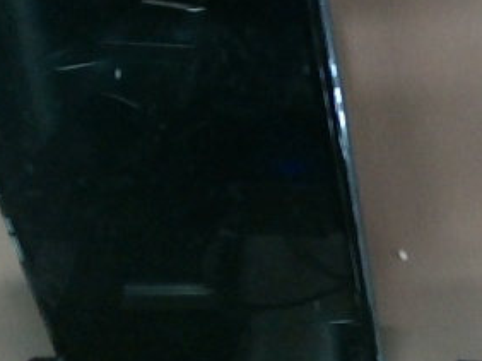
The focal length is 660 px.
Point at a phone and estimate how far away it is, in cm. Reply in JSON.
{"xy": [137, 41], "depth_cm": 11.5}
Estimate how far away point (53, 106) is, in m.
0.120
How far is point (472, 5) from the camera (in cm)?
13.0
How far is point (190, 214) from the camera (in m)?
0.128
